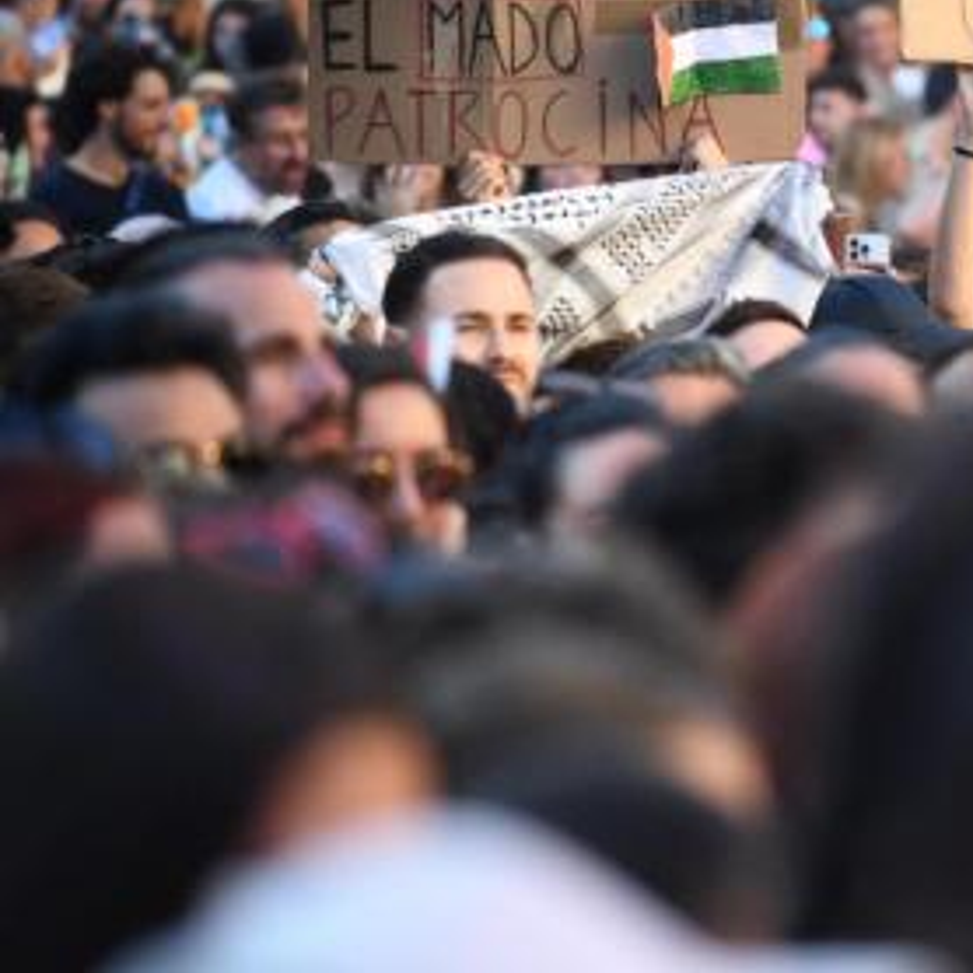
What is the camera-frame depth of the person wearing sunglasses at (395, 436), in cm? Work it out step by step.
Edge pixels: (399, 348), (411, 548)
Physical size across the view ≈ 26.0 cm
Apparent size = sqrt((411 - 399)^2 + (548 - 348)^2) = 200 px
Focal length ≈ 7740 px
Distance = focal length * physical size / apparent size = 7740 * 26.0 / 200 = 1006.2 cm
